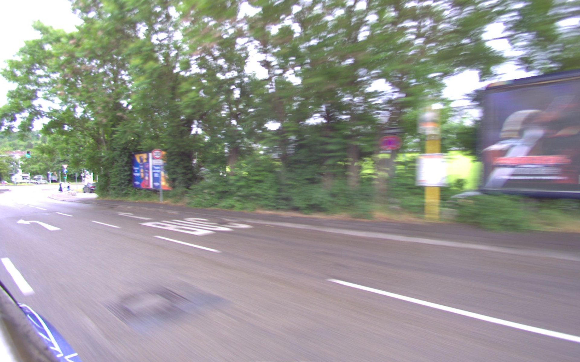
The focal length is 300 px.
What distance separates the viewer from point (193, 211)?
13954 millimetres

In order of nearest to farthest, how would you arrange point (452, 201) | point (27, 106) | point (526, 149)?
point (526, 149) → point (452, 201) → point (27, 106)

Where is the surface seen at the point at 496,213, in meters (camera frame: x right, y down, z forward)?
(5.34, 0.83, 7.64)

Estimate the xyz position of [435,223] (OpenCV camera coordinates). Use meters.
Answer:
(4.10, 1.15, 8.25)

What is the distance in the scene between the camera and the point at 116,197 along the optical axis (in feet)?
79.3

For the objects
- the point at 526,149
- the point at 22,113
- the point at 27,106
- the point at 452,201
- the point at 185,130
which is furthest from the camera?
the point at 22,113

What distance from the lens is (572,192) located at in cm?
680

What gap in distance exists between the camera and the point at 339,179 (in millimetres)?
10862

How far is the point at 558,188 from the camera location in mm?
6975

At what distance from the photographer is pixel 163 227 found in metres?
10.3

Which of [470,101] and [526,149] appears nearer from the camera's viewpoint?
[526,149]

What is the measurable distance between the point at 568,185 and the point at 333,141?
20.8 ft

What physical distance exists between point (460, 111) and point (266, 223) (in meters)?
7.10

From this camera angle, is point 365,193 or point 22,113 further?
point 22,113

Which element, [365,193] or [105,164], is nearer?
[365,193]

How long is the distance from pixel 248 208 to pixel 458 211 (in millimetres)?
7642

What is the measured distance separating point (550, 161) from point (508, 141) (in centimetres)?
96

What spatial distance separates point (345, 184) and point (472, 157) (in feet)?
13.6

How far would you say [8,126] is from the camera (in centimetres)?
2319

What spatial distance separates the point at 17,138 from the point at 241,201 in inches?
827

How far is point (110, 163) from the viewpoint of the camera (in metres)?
25.1

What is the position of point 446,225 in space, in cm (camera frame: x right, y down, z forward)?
(412, 114, 774)

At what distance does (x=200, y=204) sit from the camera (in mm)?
15071
